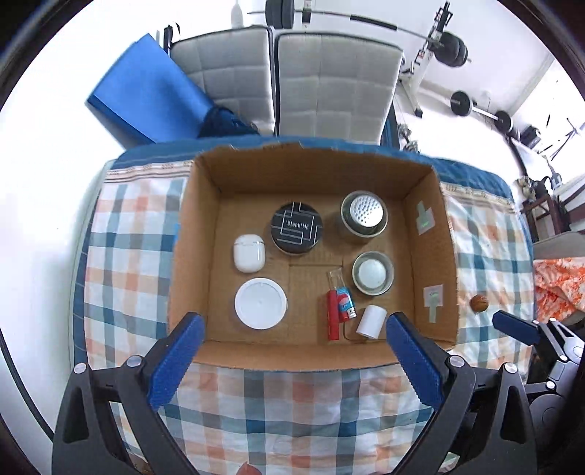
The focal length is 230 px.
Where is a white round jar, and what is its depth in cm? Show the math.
Pixel: (260, 303)
Opposite edges: (242, 285), (279, 322)
Apparent size = sqrt((279 - 242)**2 + (322 - 285)**2) = 52 px
Real size ~ 6.6 cm
Depth = focal length * real size / apparent size = 230 * 6.6 / 52 = 29.2 cm
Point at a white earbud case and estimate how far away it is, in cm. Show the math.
Pixel: (249, 253)
Opposite edges: (249, 234), (249, 273)
Apparent size = 273 - 234 = 39 px
Real size ~ 5.4 cm
Depth = focal length * real size / apparent size = 230 * 5.4 / 39 = 31.8 cm
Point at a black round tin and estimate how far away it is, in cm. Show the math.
Pixel: (297, 227)
Opposite edges: (275, 212), (316, 244)
Apparent size = sqrt((316 - 275)**2 + (244 - 212)**2) = 52 px
Real size ~ 7.3 cm
Depth = focal length * real size / apparent size = 230 * 7.3 / 52 = 32.3 cm
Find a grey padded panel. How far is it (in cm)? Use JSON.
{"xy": [311, 80], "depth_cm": 54.8}
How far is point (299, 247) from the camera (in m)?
0.305
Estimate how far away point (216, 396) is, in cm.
27.2
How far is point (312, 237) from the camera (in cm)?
31.2
